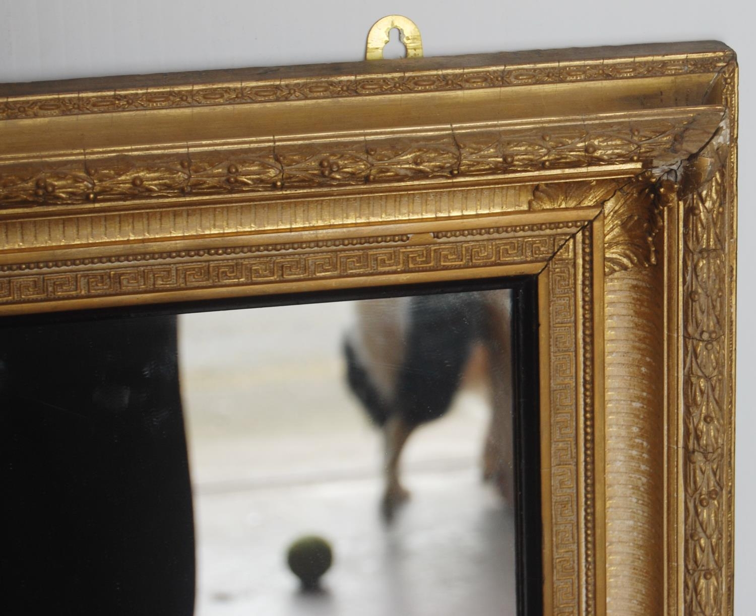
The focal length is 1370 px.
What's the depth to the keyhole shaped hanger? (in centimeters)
62.7 centimeters
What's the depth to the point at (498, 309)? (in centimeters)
66.7 centimeters
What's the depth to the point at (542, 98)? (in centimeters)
62.9 centimeters
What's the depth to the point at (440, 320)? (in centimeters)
66.5 centimeters
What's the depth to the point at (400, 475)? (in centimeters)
68.0 centimeters
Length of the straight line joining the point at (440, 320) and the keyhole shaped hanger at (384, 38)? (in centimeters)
13.7 centimeters
